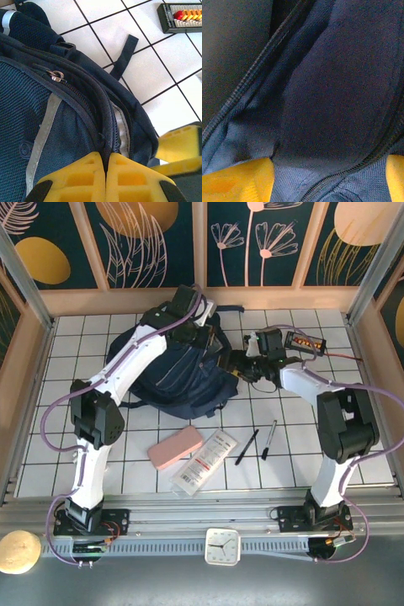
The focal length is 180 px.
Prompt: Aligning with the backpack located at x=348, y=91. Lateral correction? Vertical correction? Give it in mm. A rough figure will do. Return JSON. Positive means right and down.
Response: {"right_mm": 9, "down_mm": -37}

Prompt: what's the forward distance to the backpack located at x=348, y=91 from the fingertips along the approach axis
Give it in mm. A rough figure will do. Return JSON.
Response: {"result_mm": 10}

